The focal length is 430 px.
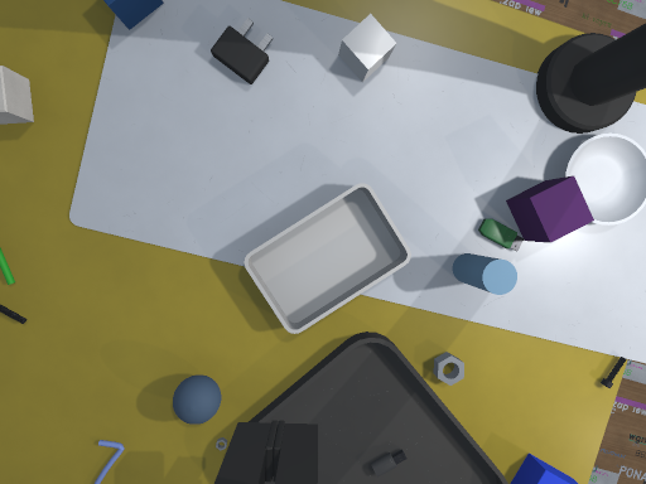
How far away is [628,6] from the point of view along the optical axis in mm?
1314

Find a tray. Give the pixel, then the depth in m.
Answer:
[327,259], 0.411 m

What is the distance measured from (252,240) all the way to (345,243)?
3.47 inches

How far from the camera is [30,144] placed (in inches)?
15.53

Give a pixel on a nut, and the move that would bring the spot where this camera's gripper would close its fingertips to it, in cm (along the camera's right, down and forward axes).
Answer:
[454, 373], offset (14.2, 7.4, 29.7)

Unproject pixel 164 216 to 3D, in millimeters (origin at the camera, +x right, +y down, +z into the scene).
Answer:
(-149, -24, 403)

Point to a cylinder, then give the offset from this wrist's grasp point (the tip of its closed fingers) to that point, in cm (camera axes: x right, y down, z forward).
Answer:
(486, 272), offset (14.7, -3.0, 22.9)

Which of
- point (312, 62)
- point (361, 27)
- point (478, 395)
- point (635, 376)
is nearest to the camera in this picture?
point (361, 27)

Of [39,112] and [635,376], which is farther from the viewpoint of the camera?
[635,376]

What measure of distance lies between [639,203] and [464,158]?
0.564 ft

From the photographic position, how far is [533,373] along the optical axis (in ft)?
1.420

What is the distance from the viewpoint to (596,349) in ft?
1.424

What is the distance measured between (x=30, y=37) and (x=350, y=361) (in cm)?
42.2

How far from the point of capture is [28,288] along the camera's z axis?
40.0cm

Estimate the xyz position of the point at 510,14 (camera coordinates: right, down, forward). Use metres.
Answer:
(0.181, -0.221, 0.415)

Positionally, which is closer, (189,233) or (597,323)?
(189,233)

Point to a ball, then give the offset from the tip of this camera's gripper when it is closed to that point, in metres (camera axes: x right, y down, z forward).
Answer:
[197, 400], offset (-0.096, 0.082, 0.250)

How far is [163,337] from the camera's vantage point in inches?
16.12

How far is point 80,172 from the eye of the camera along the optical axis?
397 millimetres

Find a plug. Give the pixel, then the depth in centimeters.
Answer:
(387, 463), 41.4 centimeters

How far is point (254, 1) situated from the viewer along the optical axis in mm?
399

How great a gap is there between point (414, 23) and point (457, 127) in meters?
0.108
